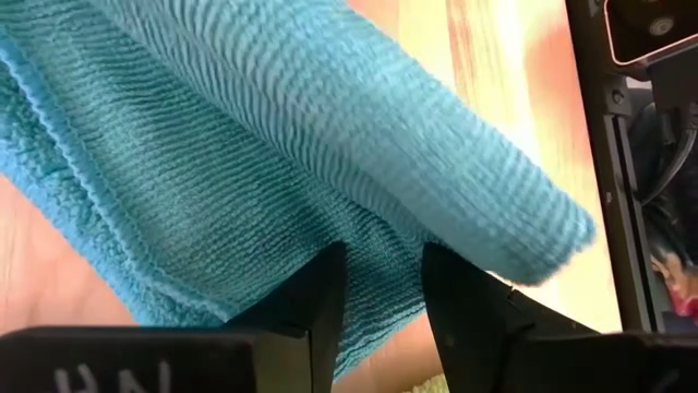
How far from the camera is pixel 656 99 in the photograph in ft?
0.598

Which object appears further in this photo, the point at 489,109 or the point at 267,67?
the point at 489,109

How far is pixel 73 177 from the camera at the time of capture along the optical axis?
0.084m

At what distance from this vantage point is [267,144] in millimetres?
101

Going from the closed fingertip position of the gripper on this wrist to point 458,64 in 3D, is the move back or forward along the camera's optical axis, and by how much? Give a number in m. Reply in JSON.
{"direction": "forward", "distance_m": 0.046}

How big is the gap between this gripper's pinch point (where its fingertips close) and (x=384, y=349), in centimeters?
3.1

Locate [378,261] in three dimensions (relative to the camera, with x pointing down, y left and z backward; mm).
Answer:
(19, -8, -107)

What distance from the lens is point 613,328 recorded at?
0.563 ft

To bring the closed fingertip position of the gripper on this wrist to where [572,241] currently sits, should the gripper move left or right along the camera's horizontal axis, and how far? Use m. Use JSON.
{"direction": "right", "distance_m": 0.032}

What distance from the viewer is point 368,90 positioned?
6.8 cm

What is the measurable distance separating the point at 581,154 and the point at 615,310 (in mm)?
80

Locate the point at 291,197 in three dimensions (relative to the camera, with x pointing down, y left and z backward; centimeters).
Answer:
(-0.1, 1.7, -10.2)

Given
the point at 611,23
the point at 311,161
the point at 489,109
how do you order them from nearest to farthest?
the point at 311,161 < the point at 489,109 < the point at 611,23

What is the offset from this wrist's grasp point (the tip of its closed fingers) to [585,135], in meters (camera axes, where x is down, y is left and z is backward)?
(-0.053, -0.115, -0.078)

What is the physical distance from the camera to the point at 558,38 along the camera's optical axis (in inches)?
7.64

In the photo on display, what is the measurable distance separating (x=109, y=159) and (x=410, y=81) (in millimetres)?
75

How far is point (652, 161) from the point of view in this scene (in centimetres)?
18.9

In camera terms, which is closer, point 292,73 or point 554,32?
point 292,73

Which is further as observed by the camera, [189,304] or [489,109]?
[489,109]

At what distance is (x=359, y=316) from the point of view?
105mm

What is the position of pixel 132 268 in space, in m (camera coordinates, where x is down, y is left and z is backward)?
(0.017, 0.054, -0.086)

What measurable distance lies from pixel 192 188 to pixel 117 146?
2.0 centimetres

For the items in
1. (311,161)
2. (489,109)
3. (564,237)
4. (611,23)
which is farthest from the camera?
(611,23)

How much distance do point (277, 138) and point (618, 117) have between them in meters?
0.198

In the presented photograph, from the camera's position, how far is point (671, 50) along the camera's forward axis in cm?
16.8

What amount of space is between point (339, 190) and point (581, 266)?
0.449ft

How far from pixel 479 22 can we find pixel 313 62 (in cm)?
13.3
